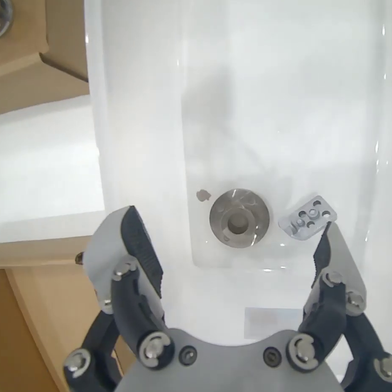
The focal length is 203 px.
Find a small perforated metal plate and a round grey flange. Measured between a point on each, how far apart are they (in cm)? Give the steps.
Small perforated metal plate: pixel (308, 217), depth ~ 18.1 cm
Round grey flange: pixel (238, 223), depth ~ 18.9 cm
Difference in the image plane ~ 6.2 cm
Depth difference = 18.9 - 18.1 = 0.8 cm
Total distance = sqrt(difference in the image plane**2 + depth difference**2) = sqrt(6.2**2 + 0.8**2) = 6.3 cm
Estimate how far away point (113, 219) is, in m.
0.10
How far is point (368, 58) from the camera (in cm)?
14.8
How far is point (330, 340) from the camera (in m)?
0.07
